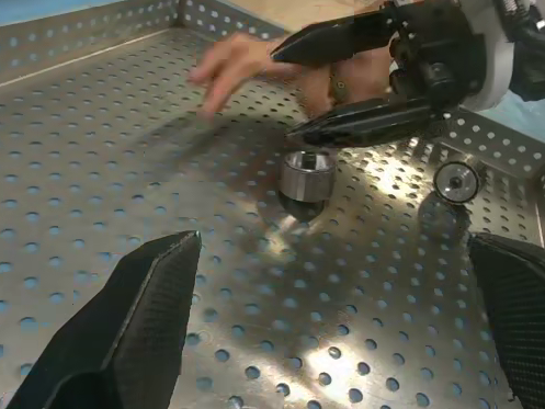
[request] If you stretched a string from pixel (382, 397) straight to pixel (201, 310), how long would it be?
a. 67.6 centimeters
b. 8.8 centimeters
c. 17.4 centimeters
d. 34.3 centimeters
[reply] b
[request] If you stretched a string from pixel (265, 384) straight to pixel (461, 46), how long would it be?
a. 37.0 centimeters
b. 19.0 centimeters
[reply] b
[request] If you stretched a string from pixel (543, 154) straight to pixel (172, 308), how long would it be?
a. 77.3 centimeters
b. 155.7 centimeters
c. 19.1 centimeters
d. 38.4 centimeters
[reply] d
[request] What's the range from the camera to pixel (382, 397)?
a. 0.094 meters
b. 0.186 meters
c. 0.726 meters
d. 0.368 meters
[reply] b
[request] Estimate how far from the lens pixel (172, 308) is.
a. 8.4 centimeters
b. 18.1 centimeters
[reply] a
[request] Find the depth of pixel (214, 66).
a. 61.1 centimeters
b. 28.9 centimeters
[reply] b
